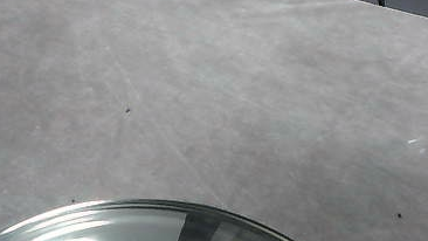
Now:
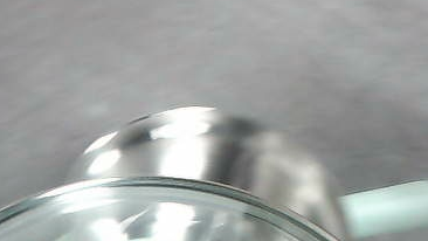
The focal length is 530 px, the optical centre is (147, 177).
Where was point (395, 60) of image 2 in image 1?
[342, 115]
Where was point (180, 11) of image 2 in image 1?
[82, 97]
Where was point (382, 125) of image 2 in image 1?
[350, 193]
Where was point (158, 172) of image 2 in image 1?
out of view
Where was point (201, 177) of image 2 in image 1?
out of view
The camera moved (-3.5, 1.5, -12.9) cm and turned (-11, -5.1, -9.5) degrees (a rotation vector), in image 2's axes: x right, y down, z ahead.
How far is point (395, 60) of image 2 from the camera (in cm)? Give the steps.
Same point in image 1: (342, 115)
Lens distortion: small
Without the rotation = (342, 115) rotated by (11, 5.1, 9.5) degrees = (423, 44)
Shift in x = 423 - 395 = 28 px
Pixels from centre = 423 - 147 = 276 px
Depth = (focal length * move right - pixels from centre * move ahead) / shift = (530 * (-3.5) - 276 * (-12.9)) / 28 = (-1855 - (-3560.4)) / 28 = 1705.4 / 28 = 60.9 cm
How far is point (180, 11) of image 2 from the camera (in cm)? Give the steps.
Same point in image 1: (82, 97)
Lens distortion: small
Without the rotation = (82, 97) rotated by (11, 5.1, 9.5) degrees = (151, -17)
Shift in x = 151 - 180 = -29 px
Pixels from centre = 151 - 147 = 4 px
Depth = (focal length * move right - pixels from centre * move ahead) / shift = (530 * (-3.5) - 4 * (-12.9)) / (-29) = (-1855 - (-51.6)) / (-29) = -1803.4 / (-29) = 62.2 cm
